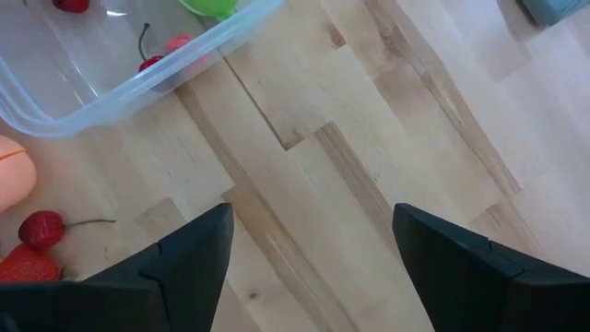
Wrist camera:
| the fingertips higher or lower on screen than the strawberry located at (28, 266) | higher |
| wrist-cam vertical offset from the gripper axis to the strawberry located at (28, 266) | down 0.07m |
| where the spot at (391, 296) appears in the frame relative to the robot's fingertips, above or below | below |
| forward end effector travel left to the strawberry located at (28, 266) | 0.05m |
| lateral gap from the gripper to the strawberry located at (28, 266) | left 0.17m |
